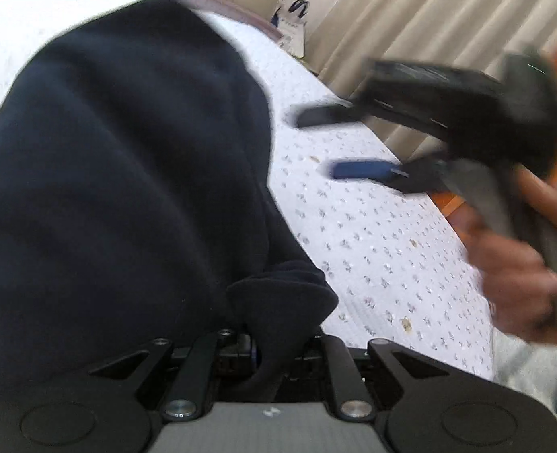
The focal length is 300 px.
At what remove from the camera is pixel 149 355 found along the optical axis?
0.081 m

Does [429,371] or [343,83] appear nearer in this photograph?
[429,371]

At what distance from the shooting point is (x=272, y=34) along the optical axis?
139.7cm

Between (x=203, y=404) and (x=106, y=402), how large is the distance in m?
0.025

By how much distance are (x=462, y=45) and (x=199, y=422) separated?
5.093ft

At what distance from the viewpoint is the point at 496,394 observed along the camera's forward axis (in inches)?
2.10

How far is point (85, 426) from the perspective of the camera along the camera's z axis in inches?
1.70

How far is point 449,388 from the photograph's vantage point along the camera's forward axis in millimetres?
61

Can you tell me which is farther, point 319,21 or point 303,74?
point 319,21

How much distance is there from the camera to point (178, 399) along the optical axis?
0.060 m

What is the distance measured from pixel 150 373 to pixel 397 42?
5.577ft

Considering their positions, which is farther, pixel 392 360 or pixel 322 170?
pixel 322 170

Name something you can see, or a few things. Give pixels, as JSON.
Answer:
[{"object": "dark garment", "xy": [122, 183]}]

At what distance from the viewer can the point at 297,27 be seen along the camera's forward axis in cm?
169.5

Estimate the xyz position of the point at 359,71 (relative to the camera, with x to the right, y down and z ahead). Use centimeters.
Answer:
(46.1, -88.4, 149.5)

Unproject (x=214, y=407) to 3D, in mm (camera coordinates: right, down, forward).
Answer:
(-15, 41, 58)

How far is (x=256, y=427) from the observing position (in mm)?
52

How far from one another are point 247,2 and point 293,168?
142.7 centimetres
